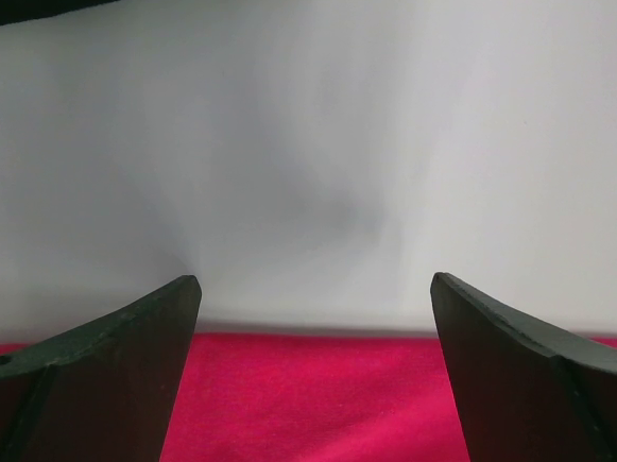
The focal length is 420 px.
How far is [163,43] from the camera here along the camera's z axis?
0.13 m

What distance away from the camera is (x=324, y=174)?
0.519ft

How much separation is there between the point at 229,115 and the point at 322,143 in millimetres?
35

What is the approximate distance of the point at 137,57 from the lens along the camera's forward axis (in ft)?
0.43

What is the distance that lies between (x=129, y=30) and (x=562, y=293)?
0.22 metres

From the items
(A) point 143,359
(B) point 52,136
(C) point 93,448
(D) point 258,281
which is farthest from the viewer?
(D) point 258,281

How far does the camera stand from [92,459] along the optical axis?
8.1 cm

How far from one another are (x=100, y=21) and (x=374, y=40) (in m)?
0.09

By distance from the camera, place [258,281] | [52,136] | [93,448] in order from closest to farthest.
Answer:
[93,448], [52,136], [258,281]

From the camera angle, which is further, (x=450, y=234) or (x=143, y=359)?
(x=450, y=234)

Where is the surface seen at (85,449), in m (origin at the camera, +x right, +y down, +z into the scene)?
(-0.043, 0.042, 0.079)

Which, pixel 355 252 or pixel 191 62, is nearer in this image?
pixel 191 62

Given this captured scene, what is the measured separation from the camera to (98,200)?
0.456 ft

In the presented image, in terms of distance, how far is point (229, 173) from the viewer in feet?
0.49

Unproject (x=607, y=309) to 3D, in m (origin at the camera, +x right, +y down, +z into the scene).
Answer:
(0.159, 0.042, 0.214)

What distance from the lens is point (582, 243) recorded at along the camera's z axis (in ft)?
0.65

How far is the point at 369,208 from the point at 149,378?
0.10m

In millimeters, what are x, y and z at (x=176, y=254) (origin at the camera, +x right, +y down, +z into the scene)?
(-48, 8, 150)

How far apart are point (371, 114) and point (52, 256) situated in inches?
4.82

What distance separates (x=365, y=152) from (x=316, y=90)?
30 millimetres

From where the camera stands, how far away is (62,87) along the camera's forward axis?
5.05 inches

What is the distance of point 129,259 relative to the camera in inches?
5.76

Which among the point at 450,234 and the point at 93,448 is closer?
the point at 93,448
